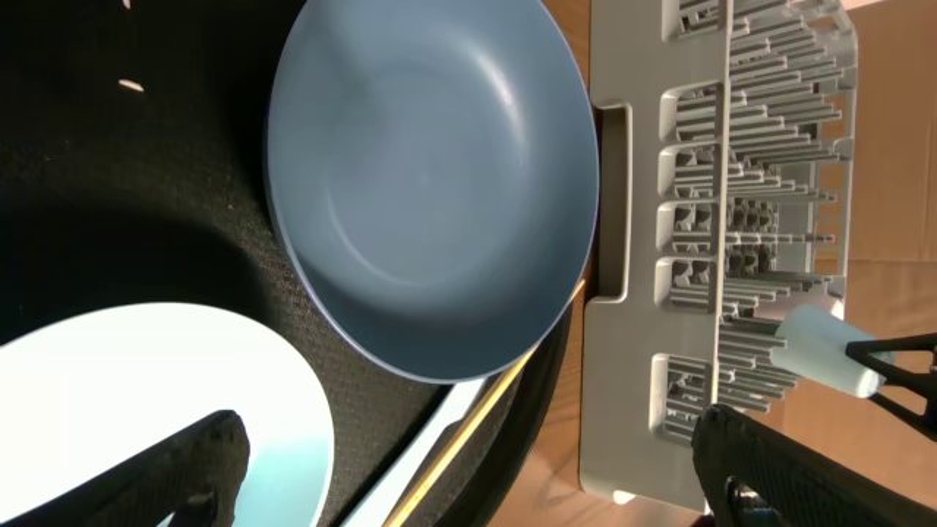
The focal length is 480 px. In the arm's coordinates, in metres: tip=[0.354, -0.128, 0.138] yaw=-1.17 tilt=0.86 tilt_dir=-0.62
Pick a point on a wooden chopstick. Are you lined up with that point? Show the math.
Wooden chopstick: pixel (428, 480)
Spot straight below the gripper: (271, 350)
Offset right in the picture ~ 0.100 m
Offset up in the picture ~ -0.095 m
Picture right, in the arm's axes = (cos(yaw), sin(yaw)) = (cos(-1.17), sin(-1.17)) = (0.390, -0.921)
Picture up, in the arm's axes = (-sin(yaw), cos(yaw)) = (0.921, 0.390)
Move = offset right * picture right + offset up * picture up = 0.100 * (0.390, -0.921) + (-0.095) * (0.921, 0.390) = (-0.048, -0.129) m
Target = tip + move = (0.354, -0.128) + (-0.048, -0.129) = (0.306, -0.257) m
Distance to move = sqrt((-0.048)**2 + (-0.129)**2) = 0.138 m
Lined up (within 0.02 m)? 0.138 >= 0.02, so no
